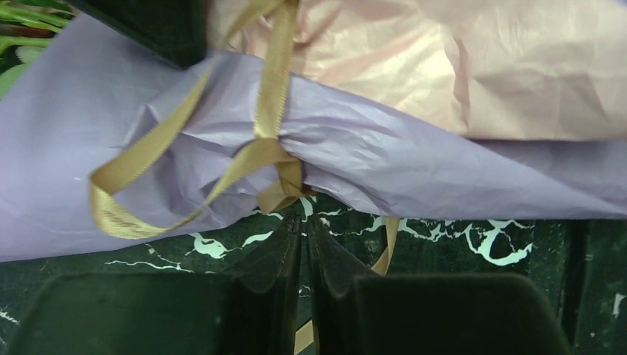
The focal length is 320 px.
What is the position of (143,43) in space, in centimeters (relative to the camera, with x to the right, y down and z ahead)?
(-6.1, -5.1, 11.8)

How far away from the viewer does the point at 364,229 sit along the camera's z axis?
18.5 cm

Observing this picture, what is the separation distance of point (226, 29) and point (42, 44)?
0.435ft

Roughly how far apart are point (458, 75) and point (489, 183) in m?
0.04

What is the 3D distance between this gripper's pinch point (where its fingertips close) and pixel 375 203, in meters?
0.04

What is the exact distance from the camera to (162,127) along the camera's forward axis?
4.59 inches

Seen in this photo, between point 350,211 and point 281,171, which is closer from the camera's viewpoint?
point 281,171

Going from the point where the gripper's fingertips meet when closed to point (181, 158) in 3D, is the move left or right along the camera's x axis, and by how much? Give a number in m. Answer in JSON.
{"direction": "left", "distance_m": 0.050}

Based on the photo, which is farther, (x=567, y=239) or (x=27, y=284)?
(x=27, y=284)

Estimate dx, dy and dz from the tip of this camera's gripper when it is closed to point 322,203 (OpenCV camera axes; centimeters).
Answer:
(1.1, -0.5, 3.7)

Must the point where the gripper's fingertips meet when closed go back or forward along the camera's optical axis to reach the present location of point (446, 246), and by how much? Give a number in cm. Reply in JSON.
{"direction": "forward", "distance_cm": 3.2}

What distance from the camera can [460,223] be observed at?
180 mm

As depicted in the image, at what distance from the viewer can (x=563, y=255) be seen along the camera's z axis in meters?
0.18

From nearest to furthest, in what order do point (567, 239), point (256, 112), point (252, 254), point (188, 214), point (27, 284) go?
1. point (252, 254)
2. point (256, 112)
3. point (188, 214)
4. point (567, 239)
5. point (27, 284)

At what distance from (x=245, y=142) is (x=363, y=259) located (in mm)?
105

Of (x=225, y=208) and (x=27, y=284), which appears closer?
(x=225, y=208)

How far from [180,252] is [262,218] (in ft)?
0.19

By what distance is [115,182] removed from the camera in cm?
10.8

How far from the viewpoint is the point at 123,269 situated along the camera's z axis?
20.1cm

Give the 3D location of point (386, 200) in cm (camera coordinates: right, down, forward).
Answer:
(3.1, 0.8, 12.5)

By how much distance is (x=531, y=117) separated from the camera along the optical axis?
0.12m

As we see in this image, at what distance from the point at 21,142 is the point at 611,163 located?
0.25m

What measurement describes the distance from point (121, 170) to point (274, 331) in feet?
0.27

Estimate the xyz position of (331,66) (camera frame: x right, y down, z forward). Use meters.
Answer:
(0.009, -0.044, 0.124)

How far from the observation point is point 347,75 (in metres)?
0.12

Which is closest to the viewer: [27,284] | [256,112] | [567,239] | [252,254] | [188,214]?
[252,254]

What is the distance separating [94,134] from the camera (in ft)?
0.42
